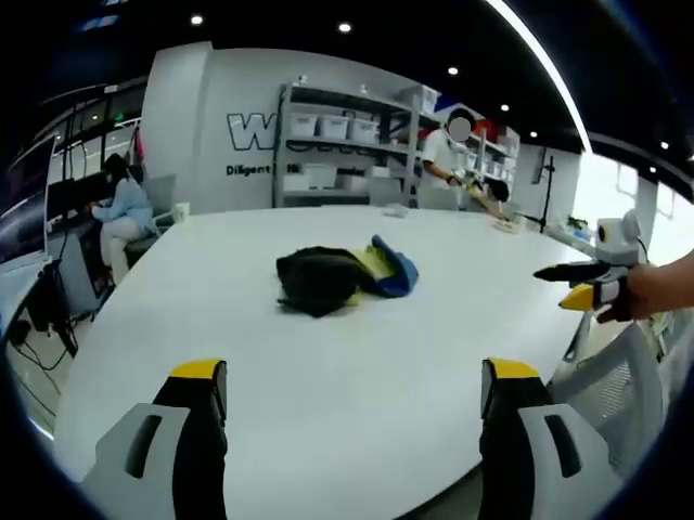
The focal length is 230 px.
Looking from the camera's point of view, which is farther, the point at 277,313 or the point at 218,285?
the point at 218,285

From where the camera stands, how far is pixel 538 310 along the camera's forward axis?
0.40m

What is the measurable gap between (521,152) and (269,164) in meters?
5.71

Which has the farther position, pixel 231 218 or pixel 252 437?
pixel 231 218

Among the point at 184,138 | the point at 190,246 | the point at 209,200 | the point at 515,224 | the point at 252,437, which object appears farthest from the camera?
the point at 209,200

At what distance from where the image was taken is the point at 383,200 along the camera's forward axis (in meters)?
2.52

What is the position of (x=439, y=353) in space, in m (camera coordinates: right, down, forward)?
(0.124, 0.134, 0.290)

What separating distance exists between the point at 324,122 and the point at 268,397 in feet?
7.70

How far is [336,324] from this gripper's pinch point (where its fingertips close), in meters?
0.22

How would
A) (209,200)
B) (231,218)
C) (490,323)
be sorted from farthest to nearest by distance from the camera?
1. (209,200)
2. (231,218)
3. (490,323)

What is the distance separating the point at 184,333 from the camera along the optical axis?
26.4cm

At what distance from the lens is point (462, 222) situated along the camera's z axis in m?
1.25

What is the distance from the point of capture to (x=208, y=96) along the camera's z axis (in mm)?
1721

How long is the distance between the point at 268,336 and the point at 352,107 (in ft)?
9.72

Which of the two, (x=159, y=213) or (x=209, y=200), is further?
(x=209, y=200)

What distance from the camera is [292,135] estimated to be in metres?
1.88

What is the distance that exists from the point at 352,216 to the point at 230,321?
0.82 metres

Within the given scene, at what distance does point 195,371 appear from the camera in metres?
0.08

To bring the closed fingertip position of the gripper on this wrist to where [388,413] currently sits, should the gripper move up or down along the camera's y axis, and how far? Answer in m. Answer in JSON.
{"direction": "down", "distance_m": 0.113}

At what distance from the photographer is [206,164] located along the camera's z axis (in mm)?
2046

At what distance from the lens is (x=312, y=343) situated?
0.30 meters

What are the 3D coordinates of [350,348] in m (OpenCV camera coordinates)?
(-0.002, 0.120, 0.295)

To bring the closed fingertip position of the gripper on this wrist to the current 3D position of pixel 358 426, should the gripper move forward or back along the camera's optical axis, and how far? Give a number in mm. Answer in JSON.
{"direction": "forward", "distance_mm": 62}

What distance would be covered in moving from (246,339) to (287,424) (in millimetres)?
143

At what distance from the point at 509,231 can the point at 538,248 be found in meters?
0.27

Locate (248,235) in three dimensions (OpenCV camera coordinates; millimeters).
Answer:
(-332, -76, 689)

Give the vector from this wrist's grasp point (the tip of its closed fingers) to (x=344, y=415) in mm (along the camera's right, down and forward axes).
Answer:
(-5, 111, 74)
